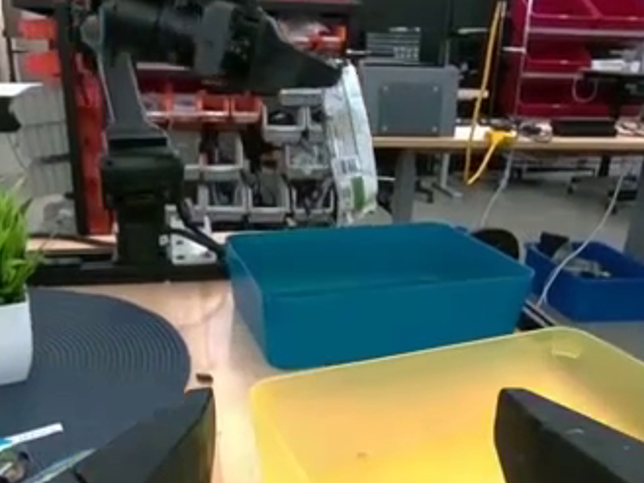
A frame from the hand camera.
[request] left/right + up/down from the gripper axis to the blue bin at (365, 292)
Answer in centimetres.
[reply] Right by 4.2 cm, then down by 11.0 cm
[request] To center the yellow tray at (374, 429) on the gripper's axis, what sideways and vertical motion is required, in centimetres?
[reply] Right by 4.0 cm, then down by 16.7 cm
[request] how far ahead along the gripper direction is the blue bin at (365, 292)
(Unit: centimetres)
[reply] 37.4 cm
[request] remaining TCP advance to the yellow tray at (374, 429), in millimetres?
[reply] 265 mm
